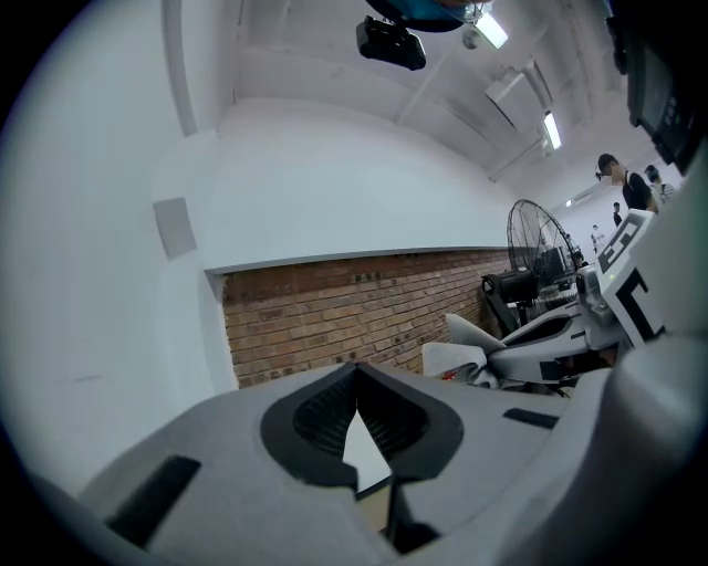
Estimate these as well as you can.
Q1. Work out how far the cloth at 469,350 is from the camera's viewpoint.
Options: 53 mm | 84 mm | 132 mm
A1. 132 mm

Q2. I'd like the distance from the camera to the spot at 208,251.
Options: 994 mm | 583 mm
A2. 583 mm

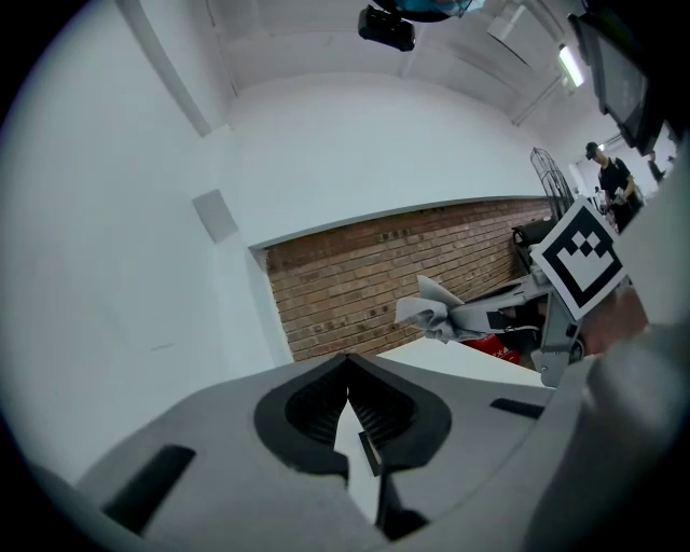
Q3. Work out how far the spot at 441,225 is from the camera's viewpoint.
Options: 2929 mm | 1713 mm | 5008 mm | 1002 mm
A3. 1002 mm

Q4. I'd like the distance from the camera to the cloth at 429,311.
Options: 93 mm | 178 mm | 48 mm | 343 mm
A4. 178 mm

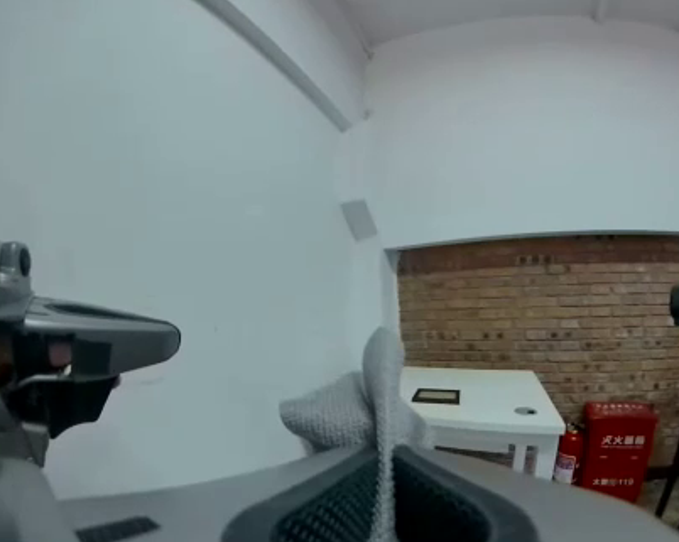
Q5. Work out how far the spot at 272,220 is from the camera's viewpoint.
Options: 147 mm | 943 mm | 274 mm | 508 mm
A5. 943 mm

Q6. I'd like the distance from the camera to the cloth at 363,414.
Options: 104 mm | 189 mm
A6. 104 mm

